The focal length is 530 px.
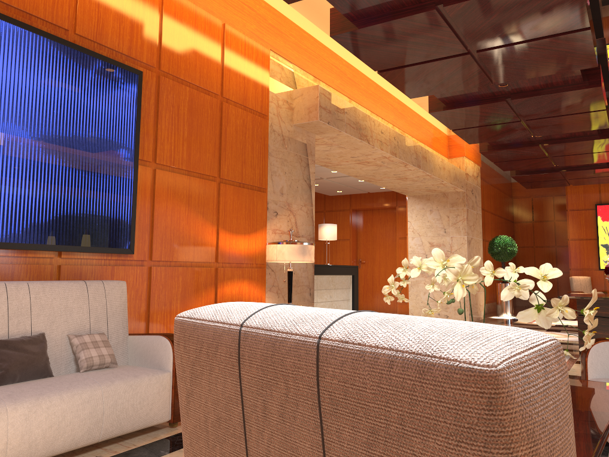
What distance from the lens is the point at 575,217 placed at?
1434cm

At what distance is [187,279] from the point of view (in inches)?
182

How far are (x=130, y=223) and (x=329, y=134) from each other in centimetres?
329

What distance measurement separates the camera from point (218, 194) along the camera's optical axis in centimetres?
503

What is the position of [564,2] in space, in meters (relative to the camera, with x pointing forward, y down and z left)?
(4.39, -1.90, -2.19)

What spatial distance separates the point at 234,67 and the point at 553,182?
1049cm

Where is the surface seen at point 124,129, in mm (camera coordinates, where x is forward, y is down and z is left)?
(4025, -760, 1372)

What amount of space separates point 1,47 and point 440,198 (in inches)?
378

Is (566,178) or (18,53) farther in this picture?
(566,178)

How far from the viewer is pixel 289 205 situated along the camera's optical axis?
6.10m

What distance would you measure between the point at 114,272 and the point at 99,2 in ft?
6.64

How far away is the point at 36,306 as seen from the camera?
3153mm

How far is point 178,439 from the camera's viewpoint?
10.7 feet

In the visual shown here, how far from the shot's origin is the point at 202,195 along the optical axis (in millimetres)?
4813

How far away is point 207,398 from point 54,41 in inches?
140

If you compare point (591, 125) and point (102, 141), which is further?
point (591, 125)

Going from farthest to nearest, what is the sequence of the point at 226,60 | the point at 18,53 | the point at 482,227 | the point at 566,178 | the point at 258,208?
the point at 482,227 → the point at 566,178 → the point at 258,208 → the point at 226,60 → the point at 18,53

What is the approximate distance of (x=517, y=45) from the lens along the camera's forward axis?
17.2 ft

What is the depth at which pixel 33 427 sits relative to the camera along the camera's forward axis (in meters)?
2.65

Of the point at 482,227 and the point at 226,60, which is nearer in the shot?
the point at 226,60

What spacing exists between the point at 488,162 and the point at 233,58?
11.2m

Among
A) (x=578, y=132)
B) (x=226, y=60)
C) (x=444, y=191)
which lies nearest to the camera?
(x=226, y=60)

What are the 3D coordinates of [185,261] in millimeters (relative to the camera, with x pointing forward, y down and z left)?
(4604, 284, 1031)
